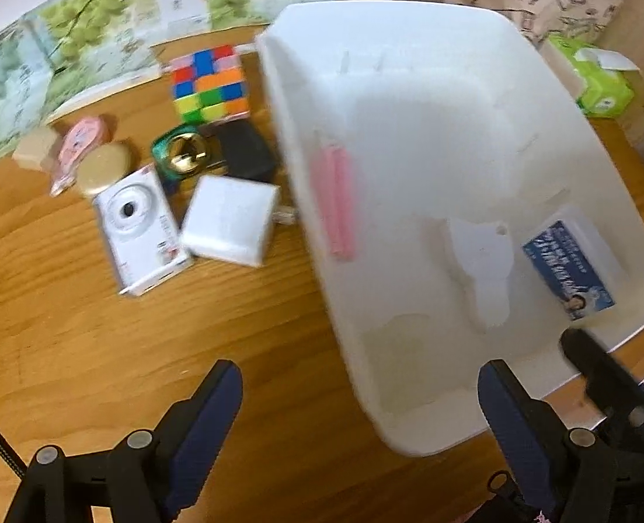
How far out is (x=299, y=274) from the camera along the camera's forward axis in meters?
0.254

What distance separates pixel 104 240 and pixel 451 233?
25.7 cm

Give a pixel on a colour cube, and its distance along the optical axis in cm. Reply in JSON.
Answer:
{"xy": [208, 82], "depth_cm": 24.0}

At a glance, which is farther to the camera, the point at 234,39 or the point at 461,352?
the point at 234,39

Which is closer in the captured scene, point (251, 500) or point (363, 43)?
point (251, 500)

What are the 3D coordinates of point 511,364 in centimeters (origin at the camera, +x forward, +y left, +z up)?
(24.0, -14.4, -7.9)

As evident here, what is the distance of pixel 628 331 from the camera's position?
170mm

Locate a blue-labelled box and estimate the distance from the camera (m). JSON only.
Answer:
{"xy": [569, 268], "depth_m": 0.231}

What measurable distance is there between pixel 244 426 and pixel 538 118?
35.9 centimetres

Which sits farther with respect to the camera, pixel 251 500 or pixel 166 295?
pixel 166 295

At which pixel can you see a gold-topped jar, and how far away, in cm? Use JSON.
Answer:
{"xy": [184, 154], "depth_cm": 23.3}

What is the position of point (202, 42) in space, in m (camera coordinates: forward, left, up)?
(0.331, 0.138, 0.243)

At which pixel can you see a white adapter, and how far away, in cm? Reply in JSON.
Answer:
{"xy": [230, 219], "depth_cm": 23.0}

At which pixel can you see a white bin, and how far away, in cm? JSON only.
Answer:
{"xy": [613, 172], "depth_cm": 20.9}

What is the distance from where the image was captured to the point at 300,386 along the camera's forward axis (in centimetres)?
22.9

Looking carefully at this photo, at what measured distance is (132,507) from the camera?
5.2 cm

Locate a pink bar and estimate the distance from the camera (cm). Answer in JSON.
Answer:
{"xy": [340, 201], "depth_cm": 25.0}

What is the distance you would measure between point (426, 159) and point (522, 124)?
11.8 centimetres

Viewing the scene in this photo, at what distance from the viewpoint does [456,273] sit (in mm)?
254

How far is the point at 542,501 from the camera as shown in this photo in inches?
2.19

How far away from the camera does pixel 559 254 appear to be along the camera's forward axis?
23.4 cm

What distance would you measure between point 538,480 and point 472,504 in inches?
8.02

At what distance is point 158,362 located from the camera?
22.6 centimetres
